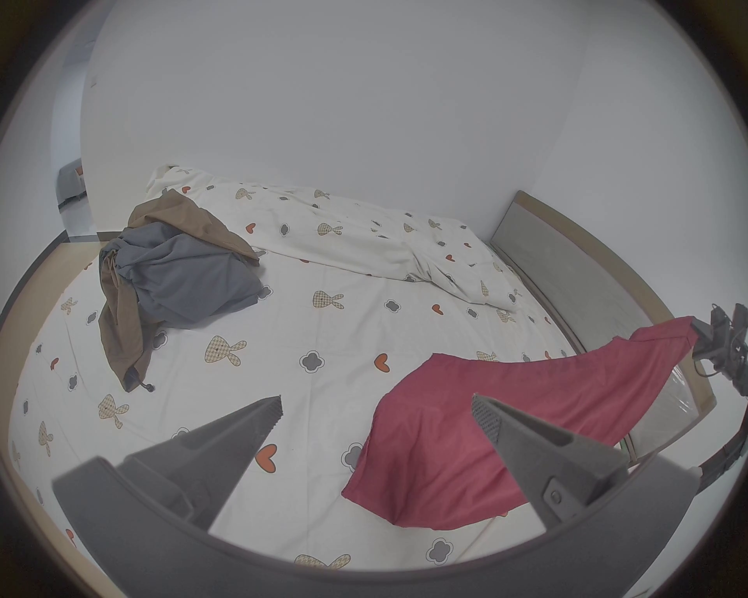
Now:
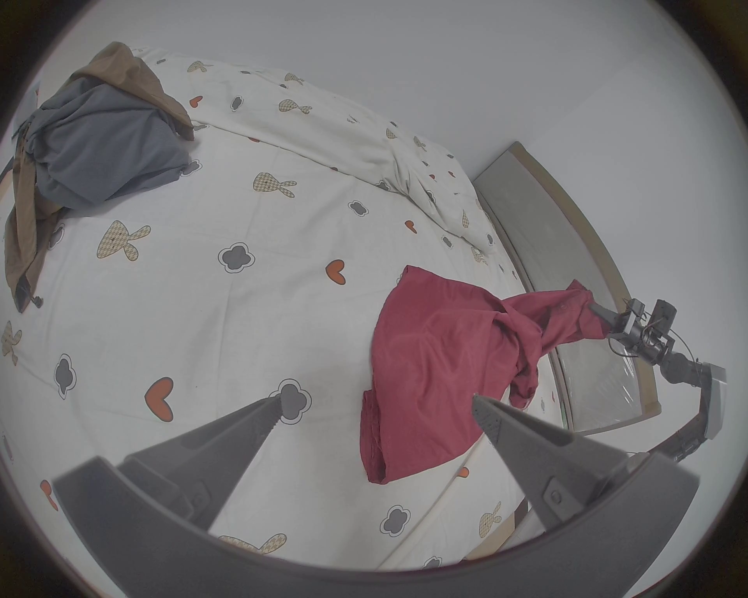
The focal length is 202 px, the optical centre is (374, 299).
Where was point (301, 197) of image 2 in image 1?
[349, 307]
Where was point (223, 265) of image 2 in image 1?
[303, 368]
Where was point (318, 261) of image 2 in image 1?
[368, 356]
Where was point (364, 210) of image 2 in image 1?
[397, 307]
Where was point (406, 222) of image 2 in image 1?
[432, 307]
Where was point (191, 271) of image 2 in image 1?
[282, 373]
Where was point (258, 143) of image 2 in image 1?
[308, 264]
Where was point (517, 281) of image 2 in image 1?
[551, 326]
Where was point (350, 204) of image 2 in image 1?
[385, 304]
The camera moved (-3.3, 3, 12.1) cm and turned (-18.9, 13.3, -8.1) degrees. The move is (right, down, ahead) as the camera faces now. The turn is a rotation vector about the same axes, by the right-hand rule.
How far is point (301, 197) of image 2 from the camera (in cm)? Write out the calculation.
Same point in image 1: (349, 307)
Lens distortion: too large to triangulate
Estimated depth ≈ 34.0 cm
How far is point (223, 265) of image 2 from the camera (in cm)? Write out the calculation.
Same point in image 1: (303, 368)
Lens distortion: too large to triangulate
Estimated depth ≈ 21.9 cm
